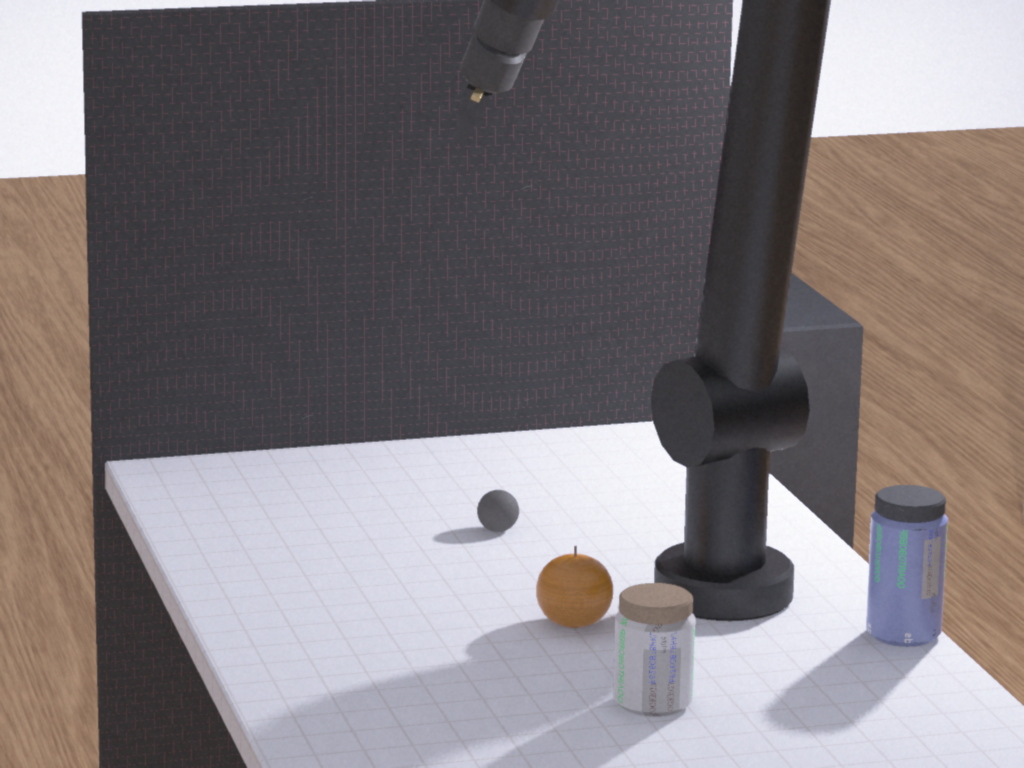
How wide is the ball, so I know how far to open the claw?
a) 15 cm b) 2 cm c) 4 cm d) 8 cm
c

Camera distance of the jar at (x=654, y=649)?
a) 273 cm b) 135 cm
a

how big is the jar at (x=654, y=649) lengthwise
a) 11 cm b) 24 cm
a

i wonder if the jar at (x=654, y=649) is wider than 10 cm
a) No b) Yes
a

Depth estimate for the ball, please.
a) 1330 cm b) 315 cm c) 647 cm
b

